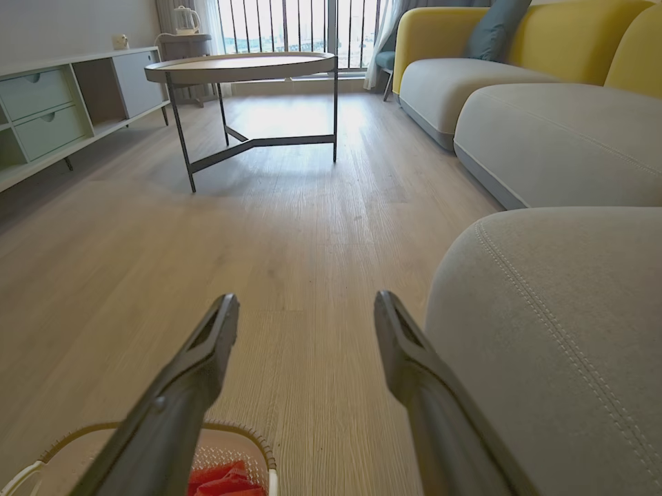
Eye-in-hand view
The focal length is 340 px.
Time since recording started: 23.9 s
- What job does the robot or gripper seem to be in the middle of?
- Possibly tidying a living room with a basket
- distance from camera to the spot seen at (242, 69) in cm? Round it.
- 114 cm.
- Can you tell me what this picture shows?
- A low view past two dark gripper fingers across a wood-look floor in a living room, with a grey and yellow sofa on the right, a round table ahead, a low cabinet on the left and a basket holding something red at the bottom.
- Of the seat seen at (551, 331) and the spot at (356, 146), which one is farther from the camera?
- The spot at (356, 146).
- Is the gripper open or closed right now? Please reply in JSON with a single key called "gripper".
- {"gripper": "open"}
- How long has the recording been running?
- 23.9 seconds
